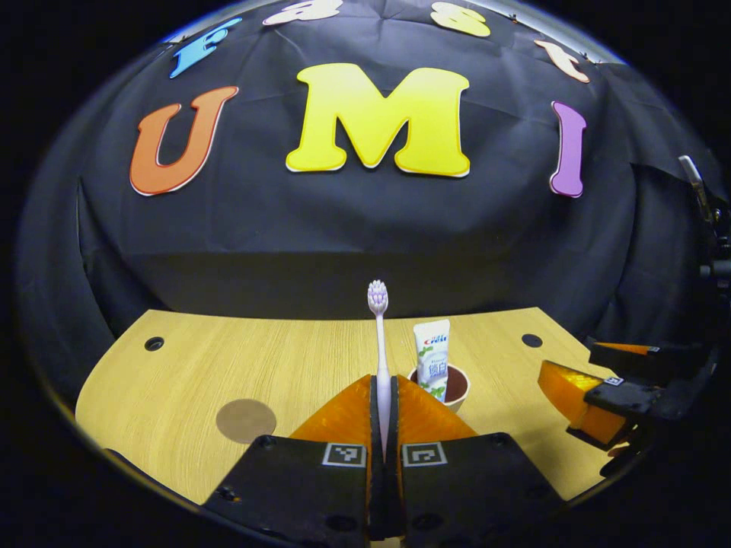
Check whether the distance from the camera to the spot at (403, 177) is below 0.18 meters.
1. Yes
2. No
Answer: 2
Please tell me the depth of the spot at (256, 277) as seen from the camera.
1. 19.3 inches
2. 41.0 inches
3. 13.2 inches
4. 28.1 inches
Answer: 1
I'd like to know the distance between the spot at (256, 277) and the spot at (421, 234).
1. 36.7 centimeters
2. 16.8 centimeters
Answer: 1
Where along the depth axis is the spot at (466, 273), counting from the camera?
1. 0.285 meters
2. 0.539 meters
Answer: 2
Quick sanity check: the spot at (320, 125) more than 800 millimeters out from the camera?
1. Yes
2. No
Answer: 2
